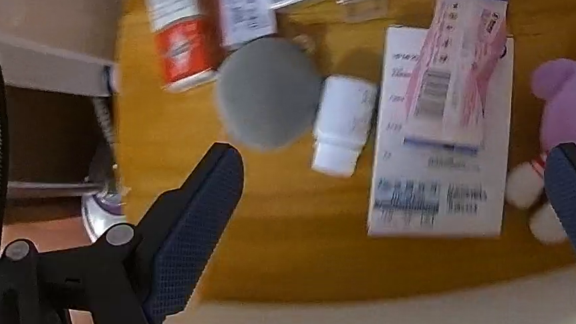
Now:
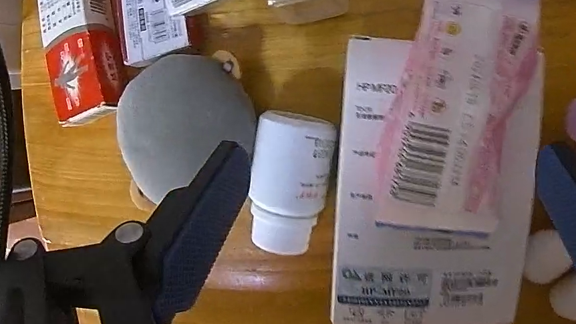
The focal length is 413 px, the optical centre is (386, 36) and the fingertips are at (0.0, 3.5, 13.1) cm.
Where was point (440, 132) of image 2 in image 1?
[444, 80]
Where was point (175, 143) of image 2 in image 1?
[262, 98]
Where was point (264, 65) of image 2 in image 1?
[327, 47]
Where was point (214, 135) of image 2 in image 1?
[293, 89]
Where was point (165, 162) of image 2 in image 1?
[252, 112]
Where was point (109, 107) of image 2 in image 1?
[213, 72]
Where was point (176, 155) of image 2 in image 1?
[262, 106]
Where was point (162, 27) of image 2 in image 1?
[256, 20]
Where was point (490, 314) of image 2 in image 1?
[483, 224]
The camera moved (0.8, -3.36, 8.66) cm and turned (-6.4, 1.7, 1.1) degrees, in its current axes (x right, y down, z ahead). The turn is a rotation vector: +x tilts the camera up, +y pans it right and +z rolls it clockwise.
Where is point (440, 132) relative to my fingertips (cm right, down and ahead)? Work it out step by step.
In image 1: (444, 80)
Lens distortion: small
Without the rotation = (444, 80) rotated by (6.4, -1.7, -1.1) degrees = (432, 33)
Disparity in y = 33 - 132 = -99 px
Pixels from centre = 33 - 36 = -3 px
Depth = (focal length * move down - pixels from centre * move ahead) / disparity = (413 * (-3.36) - (-3) * 8.66) / (-99) = (-1387.68 - (-25.98)) / (-99) = -1361.7 / (-99) = 13.8 cm
Right of the camera = (x - centre x) * depth / focal length = (440 - 386) * 13.8 / 413 = 1.8 cm
Down from the camera = (y - centre y) * depth / focal length = (132 - 36) * 13.8 / 413 = 3.2 cm
From the fingertips = (right, down, depth) - fingertips = (1.8, 3.2, 13.8) - (0.0, 3.5, 13.1) = (1.8, -0.3, 0.7) cm
Would closing now pinch that exact spot? maybe
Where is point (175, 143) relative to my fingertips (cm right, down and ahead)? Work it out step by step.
In image 1: (262, 98)
Lens distortion: too large to triangulate
Estimated depth: about 14.3 cm
Right of the camera: about -8.3 cm
Down from the camera: about 4.2 cm
From the fingertips = (right, down, depth) - fingertips = (-8.3, 4.2, 14.3) - (0.0, 3.5, 13.1) = (-8.3, 0.7, 1.2) cm
Would closing now pinch that exact spot? no
